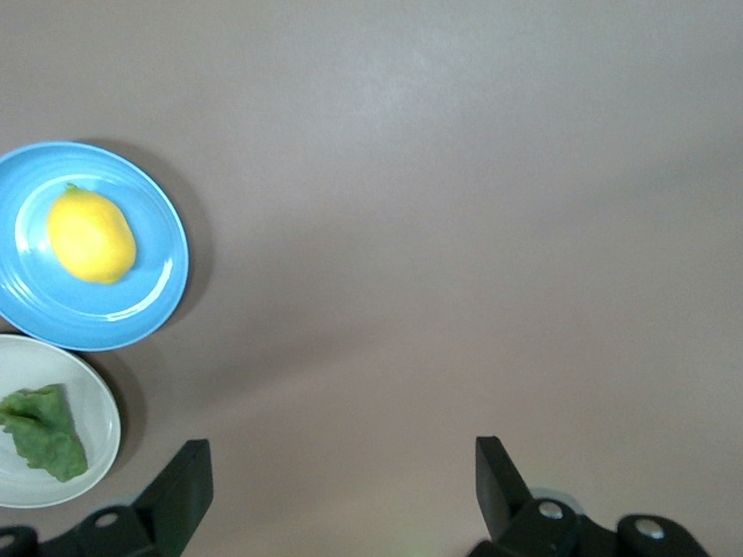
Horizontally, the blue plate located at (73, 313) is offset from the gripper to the left.
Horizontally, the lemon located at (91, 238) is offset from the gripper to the left.
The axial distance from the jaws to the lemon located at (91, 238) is 227 millimeters.
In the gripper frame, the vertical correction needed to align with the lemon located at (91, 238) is 70 millimeters up.
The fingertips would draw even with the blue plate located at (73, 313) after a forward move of 288 millimeters.
